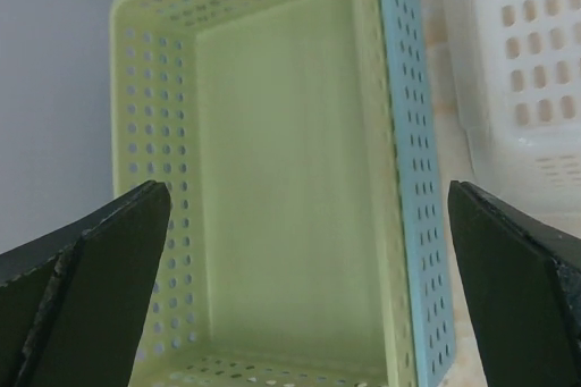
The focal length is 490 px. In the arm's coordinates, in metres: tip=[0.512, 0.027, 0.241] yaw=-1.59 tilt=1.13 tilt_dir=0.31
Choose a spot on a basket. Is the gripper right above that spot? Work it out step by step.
Basket: at (253, 118)
Going straight down, the gripper lands at: (435, 199)
Gap right in the image ≈ -0.171 m
Gap up in the image ≈ 0.066 m
Image right, in the arm's axes = (cos(yaw), sin(yaw)) = (cos(-1.59), sin(-1.59)) = (-0.019, -1.000)
Image up, in the arm's axes = (-sin(yaw), cos(yaw)) = (1.000, -0.019)
Move = gap right · image right + gap up · image up = -0.171 · (-0.019, -1.000) + 0.066 · (1.000, -0.019) = (0.069, 0.170) m
Target = tip + move = (0.512, 0.027) + (0.069, 0.170) = (0.581, 0.197) m
Length of the move = √(0.069² + 0.170²) = 0.183 m
Lined up (within 0.02 m)? 0.183 ≥ 0.02, so no
